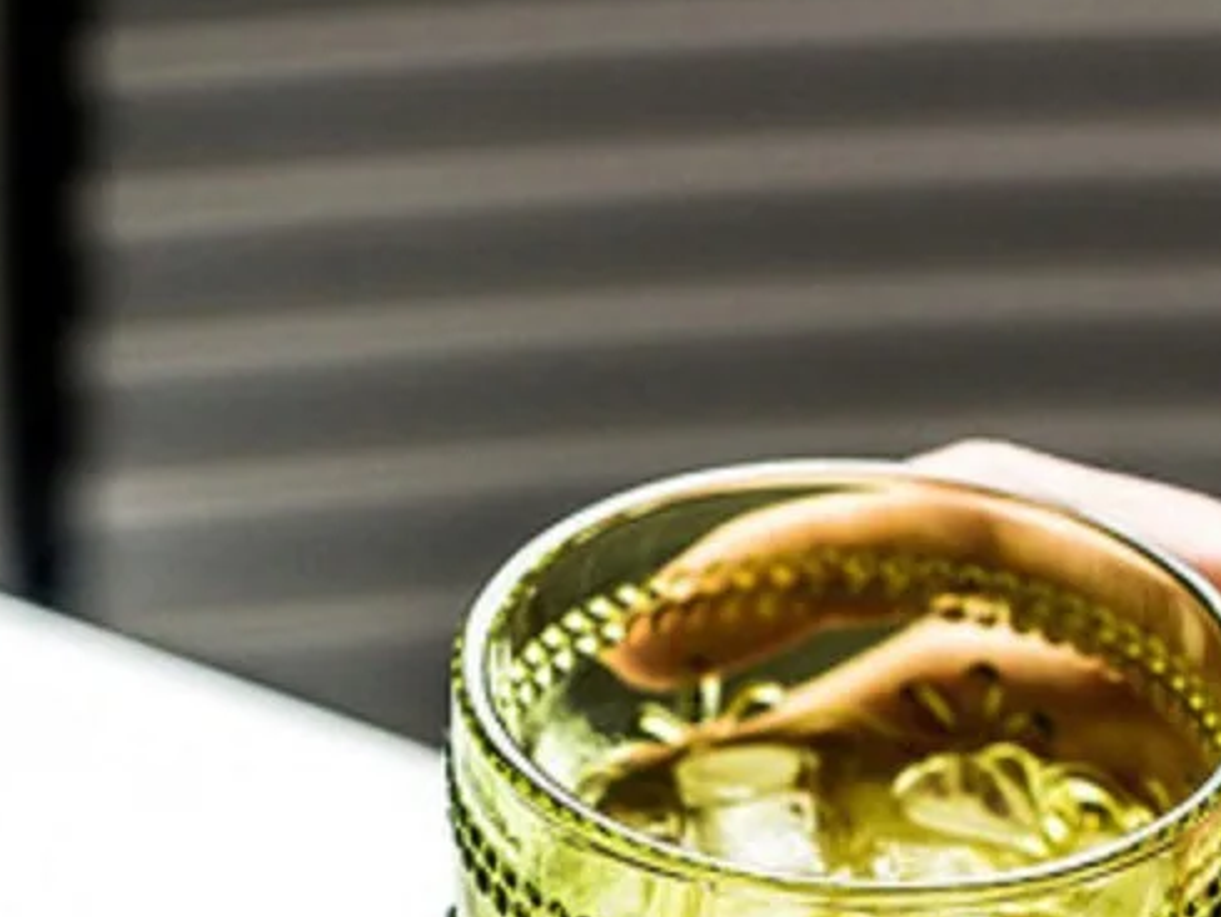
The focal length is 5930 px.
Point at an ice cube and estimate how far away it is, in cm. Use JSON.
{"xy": [753, 806], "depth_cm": 67.1}
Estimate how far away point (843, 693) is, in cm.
68.4
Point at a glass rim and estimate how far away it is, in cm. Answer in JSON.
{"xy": [848, 885], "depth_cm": 58.8}
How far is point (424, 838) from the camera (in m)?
0.774
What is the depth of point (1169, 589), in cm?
64.5
